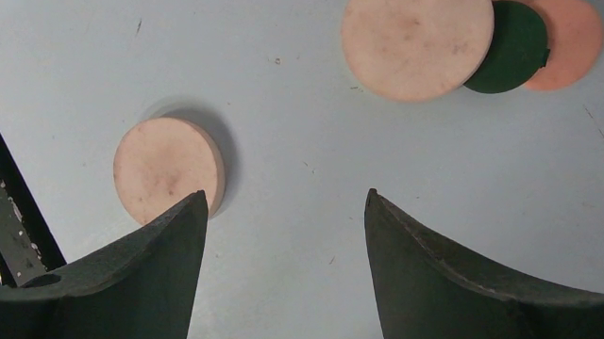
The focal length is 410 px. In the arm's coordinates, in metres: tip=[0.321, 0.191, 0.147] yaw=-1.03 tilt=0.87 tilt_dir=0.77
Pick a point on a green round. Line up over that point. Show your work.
Green round: at (516, 56)
Going straight down, the gripper lands at: (336, 170)
Error right in the picture ~ 0.104 m
Error up in the picture ~ 0.069 m
Picture right, in the arm's axes = (cos(yaw), sin(yaw)) = (cos(-1.03), sin(-1.03)) = (0.515, -0.857)
Picture up, in the arm's axes = (-sin(yaw), cos(yaw)) = (0.857, 0.515)
Move = error right * picture right + error up * picture up = 0.104 * (0.515, -0.857) + 0.069 * (0.857, 0.515) = (0.113, -0.054) m
Target = tip + move = (0.321, 0.191) + (0.113, -0.054) = (0.434, 0.137) m
Distance to move = sqrt(0.113**2 + (-0.054)**2) = 0.125 m
Lined up already (within 0.02 m)? 0.125 >= 0.02, so no
